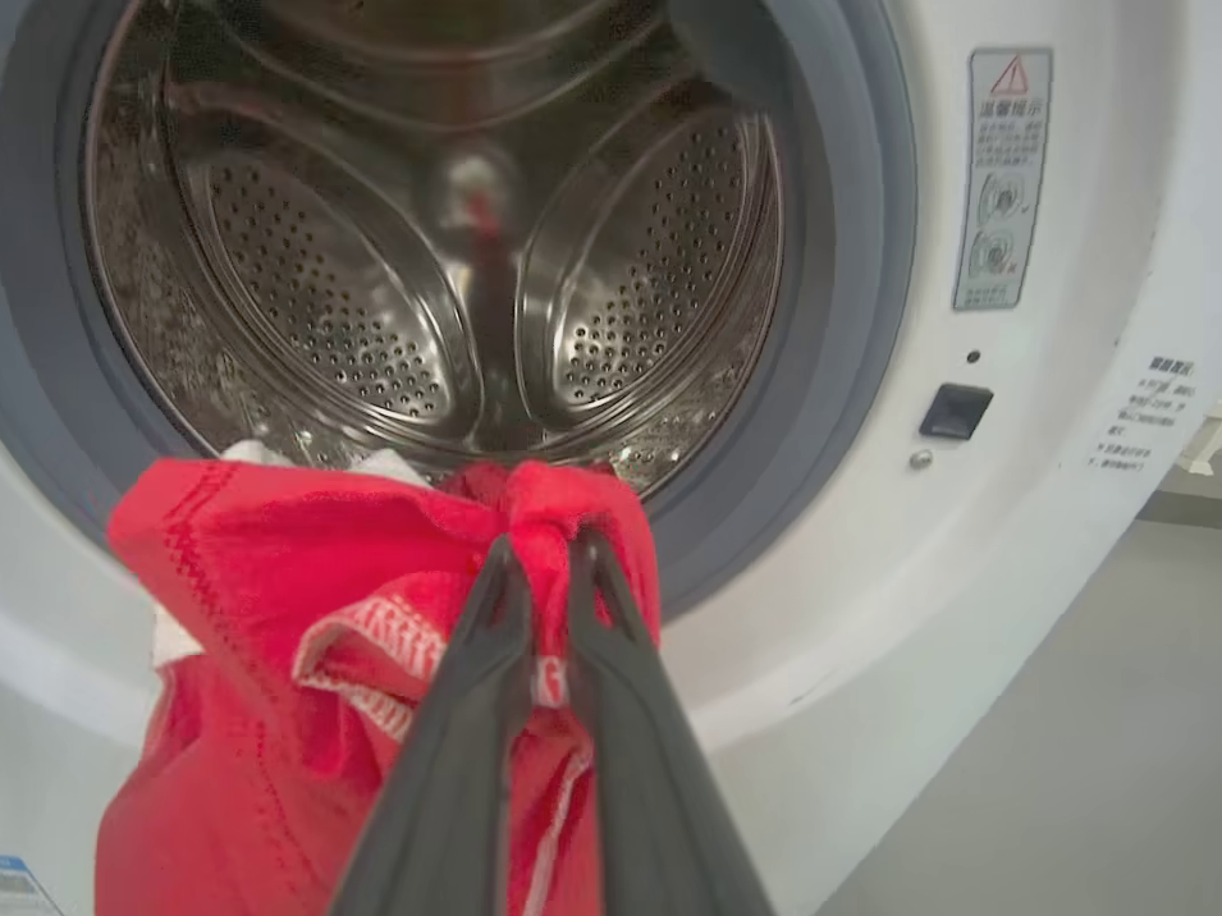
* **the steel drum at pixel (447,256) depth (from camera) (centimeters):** 54.5
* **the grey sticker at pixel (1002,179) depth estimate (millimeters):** 196
